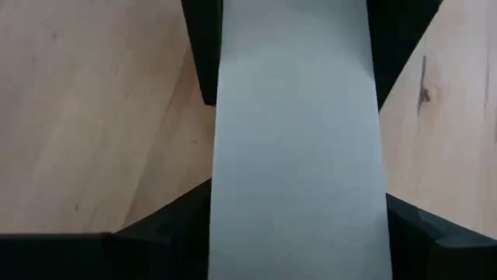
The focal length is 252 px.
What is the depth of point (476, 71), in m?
0.161
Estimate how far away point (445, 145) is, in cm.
14.5
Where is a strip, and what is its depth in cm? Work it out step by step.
Position in the image: (295, 155)
Edge pixels: (215, 140), (380, 140)
Size in pixels = 380 − 215 = 165 px
Actual size ≈ 4.8 cm
Distance = focal length × actual size ÷ size in pixels = 252 × 4.8 ÷ 165 = 7.3 cm
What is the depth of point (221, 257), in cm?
6.6
